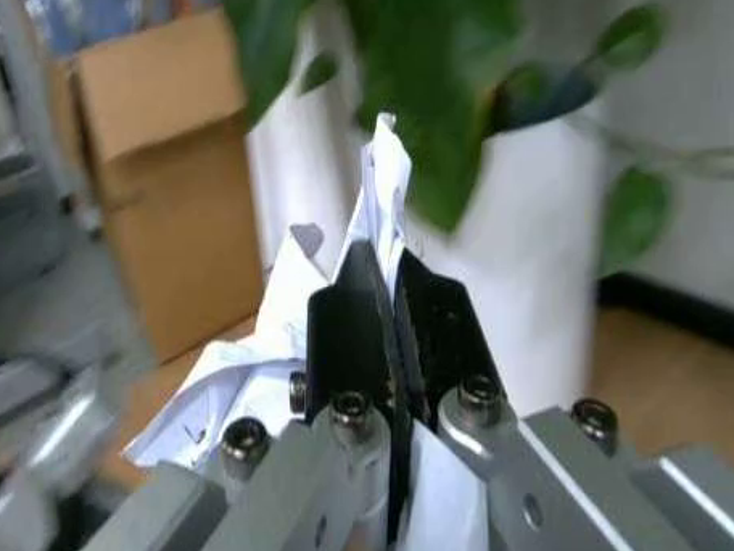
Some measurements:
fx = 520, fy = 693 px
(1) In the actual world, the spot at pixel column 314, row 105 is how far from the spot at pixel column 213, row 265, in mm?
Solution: Approx. 424 millimeters.
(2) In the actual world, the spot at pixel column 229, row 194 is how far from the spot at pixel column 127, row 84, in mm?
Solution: Approx. 289 millimeters.
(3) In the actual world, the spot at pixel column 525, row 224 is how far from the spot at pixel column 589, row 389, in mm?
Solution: Approx. 372 millimeters.
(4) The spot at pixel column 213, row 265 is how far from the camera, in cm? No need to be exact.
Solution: Approx. 121 centimeters.
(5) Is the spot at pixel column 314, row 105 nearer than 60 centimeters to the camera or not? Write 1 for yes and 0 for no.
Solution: 0
